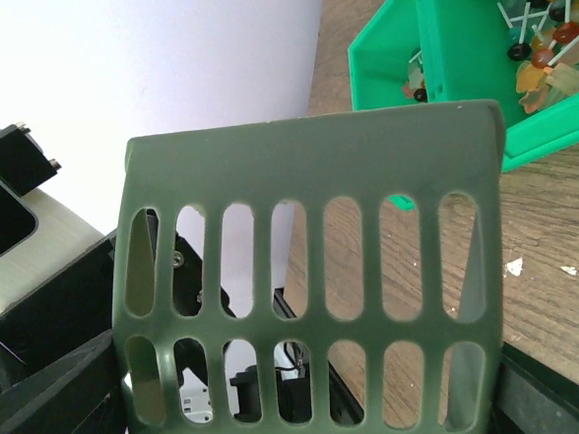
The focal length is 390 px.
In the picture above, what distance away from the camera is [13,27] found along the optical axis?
607 mm

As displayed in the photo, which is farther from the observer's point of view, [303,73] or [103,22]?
[303,73]

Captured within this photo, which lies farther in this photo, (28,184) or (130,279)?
(28,184)

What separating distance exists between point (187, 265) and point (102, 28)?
64.1 cm

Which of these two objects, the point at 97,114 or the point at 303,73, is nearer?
the point at 97,114

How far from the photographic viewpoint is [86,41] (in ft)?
2.11

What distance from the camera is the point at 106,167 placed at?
0.69 meters

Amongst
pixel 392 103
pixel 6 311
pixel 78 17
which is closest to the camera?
pixel 6 311

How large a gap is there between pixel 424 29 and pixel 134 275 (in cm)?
29.4

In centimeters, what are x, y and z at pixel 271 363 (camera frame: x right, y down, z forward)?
(-0.4, 3.0, 7.9)

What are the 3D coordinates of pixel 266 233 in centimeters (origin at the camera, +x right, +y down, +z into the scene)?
(-0.5, 0.3, 8.1)

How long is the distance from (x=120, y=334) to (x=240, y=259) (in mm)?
738

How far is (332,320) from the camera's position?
7.7cm

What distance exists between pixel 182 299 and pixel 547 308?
25.9 centimetres

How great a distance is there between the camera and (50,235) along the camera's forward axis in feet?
0.54

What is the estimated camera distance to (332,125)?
8.1cm

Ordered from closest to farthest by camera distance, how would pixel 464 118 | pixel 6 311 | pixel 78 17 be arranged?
1. pixel 464 118
2. pixel 6 311
3. pixel 78 17

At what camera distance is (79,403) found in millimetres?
60

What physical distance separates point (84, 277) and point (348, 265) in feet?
1.42

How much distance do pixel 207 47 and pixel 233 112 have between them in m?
0.12

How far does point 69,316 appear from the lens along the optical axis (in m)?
0.16

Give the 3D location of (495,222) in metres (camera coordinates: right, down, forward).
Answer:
(0.040, 0.001, 0.073)

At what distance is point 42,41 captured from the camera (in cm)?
62.3
